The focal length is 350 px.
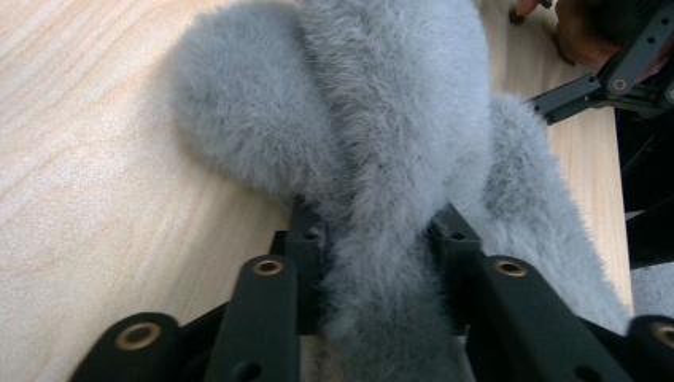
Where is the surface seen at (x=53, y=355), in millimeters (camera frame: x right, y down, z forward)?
(-68, 39, 82)

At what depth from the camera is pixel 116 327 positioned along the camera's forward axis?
57 mm

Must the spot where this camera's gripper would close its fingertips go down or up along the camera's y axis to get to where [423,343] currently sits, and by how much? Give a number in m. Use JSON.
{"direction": "down", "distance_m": 0.026}

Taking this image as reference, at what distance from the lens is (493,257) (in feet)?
0.25

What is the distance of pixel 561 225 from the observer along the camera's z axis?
97mm

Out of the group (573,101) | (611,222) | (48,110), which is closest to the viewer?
(48,110)

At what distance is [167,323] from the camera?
0.06 metres

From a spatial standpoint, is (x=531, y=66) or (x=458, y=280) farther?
(x=531, y=66)

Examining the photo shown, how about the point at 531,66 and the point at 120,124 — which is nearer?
the point at 120,124

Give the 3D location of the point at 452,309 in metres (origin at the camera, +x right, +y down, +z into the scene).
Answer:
(0.026, 0.027, 0.078)

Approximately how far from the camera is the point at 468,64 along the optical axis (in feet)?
0.31

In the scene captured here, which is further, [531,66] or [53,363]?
[531,66]

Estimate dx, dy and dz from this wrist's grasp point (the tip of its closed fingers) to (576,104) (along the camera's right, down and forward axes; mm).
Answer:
(106, -49, 52)

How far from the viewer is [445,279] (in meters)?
0.08

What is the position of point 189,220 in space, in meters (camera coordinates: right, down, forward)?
(-0.045, 0.009, 0.105)

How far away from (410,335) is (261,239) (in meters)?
0.05

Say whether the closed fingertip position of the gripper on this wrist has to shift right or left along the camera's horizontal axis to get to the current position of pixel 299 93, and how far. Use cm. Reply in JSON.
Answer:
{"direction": "left", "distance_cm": 2.0}

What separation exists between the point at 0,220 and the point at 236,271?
0.06 m

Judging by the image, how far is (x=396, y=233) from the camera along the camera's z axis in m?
0.08

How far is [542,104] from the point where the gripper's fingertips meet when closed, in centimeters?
11.1

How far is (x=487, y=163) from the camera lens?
10.1cm

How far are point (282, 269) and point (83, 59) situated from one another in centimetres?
9.5

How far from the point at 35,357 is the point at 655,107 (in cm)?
24.4

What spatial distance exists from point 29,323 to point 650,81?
0.805 ft

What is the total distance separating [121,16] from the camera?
0.12 m

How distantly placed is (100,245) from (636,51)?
221mm

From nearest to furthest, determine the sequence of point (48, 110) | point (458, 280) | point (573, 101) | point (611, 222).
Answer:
point (458, 280) → point (48, 110) → point (573, 101) → point (611, 222)
